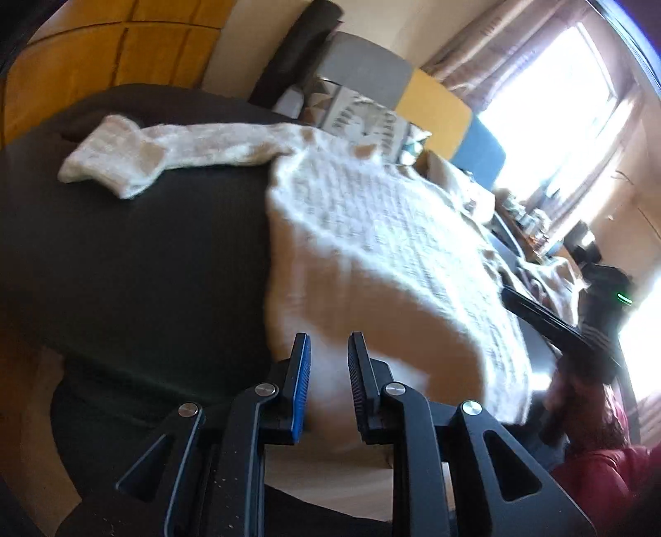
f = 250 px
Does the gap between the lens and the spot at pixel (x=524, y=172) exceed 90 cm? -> Yes
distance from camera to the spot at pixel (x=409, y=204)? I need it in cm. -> 37.7 cm or so.
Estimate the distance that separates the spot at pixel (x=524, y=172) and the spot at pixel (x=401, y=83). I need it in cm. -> ~124.3 cm
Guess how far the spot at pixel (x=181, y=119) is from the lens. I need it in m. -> It's roughly 0.289 m from the lens.
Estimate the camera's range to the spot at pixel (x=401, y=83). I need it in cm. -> Its depth is about 81.3 cm.
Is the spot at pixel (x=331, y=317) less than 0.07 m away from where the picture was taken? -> No
